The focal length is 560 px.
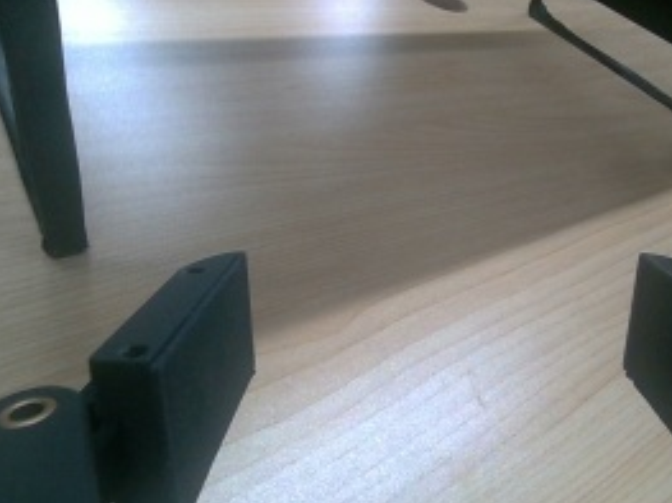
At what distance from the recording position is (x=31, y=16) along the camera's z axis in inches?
5.91

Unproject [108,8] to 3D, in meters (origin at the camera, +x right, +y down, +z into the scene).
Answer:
(-0.145, -0.156, 0.370)

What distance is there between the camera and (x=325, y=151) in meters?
0.292

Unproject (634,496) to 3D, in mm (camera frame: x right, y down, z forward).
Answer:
(98, 81, 172)

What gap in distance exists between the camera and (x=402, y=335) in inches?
8.23

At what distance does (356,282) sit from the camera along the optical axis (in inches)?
8.89

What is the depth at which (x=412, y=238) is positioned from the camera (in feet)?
0.824

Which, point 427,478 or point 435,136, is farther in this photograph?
point 435,136

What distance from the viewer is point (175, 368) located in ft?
0.234

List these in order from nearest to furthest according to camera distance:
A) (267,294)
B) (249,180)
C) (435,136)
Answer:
(267,294) < (249,180) < (435,136)

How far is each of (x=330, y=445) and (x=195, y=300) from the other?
107 millimetres

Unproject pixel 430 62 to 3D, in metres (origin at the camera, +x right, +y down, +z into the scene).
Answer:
(0.070, -0.140, 0.403)

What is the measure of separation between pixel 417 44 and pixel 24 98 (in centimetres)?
32.3

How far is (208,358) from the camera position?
0.268 feet

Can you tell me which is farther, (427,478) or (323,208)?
(323,208)

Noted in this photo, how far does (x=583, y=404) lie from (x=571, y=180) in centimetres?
16.1

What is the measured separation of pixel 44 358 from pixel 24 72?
85 millimetres

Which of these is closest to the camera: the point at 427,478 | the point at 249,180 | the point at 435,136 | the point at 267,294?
the point at 427,478

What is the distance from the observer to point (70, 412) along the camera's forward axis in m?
0.064

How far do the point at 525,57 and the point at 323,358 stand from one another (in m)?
0.358

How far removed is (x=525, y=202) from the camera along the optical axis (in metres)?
0.288

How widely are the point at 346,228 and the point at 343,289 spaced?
0.123ft

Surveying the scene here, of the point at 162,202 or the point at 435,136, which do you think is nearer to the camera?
the point at 162,202
